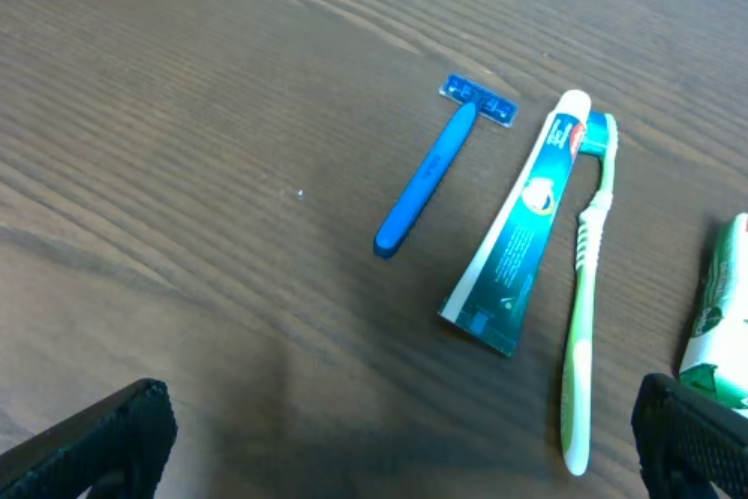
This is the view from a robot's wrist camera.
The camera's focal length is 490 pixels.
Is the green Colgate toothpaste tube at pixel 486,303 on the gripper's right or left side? right
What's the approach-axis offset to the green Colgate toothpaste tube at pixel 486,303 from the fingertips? 0.094m
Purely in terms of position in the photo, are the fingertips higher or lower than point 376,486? higher
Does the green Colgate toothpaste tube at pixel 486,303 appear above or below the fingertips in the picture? above
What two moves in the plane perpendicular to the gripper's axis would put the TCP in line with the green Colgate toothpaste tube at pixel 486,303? right: 0.039m; down: 0.042m
